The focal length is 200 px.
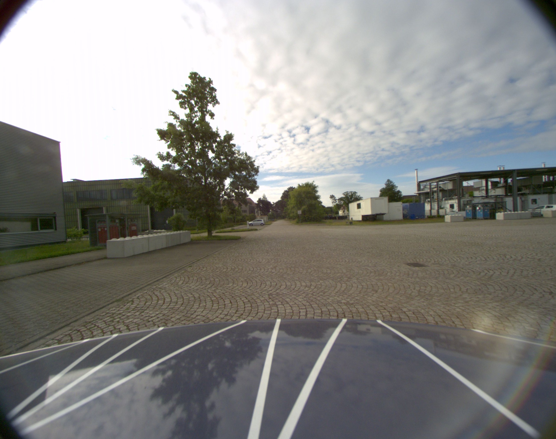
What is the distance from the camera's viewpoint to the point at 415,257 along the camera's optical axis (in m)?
7.95

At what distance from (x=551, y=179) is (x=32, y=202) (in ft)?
213

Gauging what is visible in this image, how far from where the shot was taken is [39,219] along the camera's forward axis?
1473cm

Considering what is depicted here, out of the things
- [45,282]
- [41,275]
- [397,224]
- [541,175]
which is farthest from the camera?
[541,175]

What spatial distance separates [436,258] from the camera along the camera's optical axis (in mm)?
7482

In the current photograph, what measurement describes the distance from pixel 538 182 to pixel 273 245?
148ft

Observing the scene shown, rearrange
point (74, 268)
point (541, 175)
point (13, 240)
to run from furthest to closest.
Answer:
point (541, 175) → point (13, 240) → point (74, 268)

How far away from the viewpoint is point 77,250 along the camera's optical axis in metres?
11.7

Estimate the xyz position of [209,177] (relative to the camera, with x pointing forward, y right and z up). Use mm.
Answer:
(15405, -5526, 3483)

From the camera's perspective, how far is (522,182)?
31680 millimetres

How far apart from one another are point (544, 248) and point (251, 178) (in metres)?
15.3

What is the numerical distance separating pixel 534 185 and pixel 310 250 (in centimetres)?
4756

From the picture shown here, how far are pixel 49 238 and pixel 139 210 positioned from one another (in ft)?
75.6

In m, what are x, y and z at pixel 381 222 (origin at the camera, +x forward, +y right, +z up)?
(27.75, 14.49, -0.11)

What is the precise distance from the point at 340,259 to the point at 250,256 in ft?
13.2

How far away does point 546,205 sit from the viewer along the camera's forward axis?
26.1 meters

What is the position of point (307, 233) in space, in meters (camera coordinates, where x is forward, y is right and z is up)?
(19.08, 2.76, -1.18)

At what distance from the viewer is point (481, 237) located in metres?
10.9

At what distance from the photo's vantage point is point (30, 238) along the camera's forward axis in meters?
14.1

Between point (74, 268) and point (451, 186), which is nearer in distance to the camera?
point (74, 268)

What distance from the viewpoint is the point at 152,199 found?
44.0 feet

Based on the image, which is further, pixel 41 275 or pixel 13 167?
pixel 13 167
